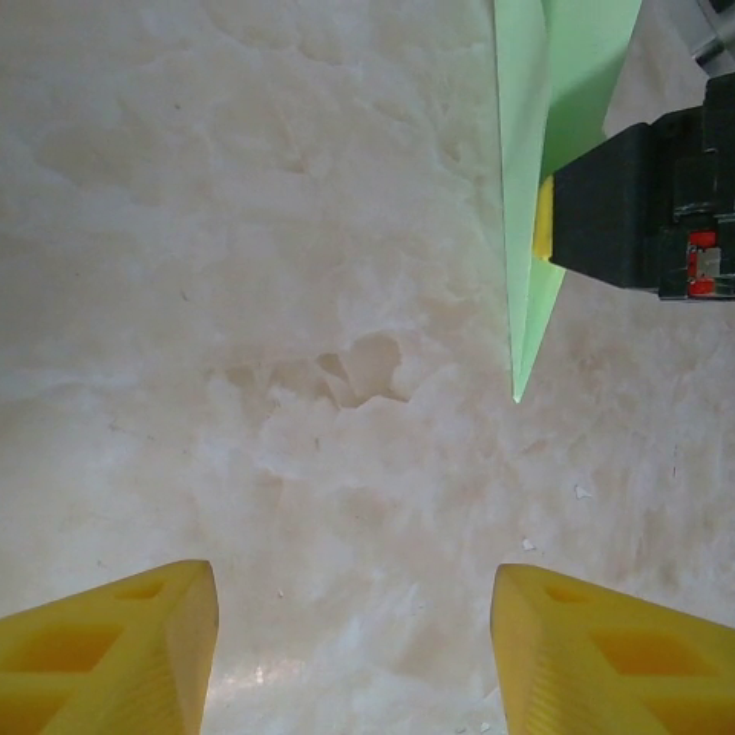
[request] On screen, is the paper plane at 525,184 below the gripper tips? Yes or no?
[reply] No.
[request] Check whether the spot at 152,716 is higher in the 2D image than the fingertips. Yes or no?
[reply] No.
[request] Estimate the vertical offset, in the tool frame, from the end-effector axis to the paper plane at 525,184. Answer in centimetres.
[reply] Up 3.0 centimetres.
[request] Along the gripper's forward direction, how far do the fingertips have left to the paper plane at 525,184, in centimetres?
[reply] 20.5 centimetres.
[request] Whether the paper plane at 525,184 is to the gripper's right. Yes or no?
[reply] yes
